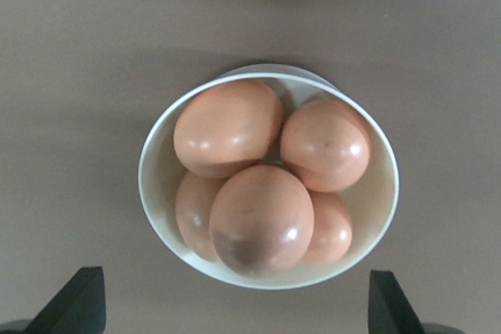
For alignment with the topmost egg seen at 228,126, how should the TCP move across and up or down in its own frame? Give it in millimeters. 7 to the left, 52 up
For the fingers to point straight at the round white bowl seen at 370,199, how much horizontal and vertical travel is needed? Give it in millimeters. 60 to the right, 13 up
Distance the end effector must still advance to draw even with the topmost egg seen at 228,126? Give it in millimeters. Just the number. 35
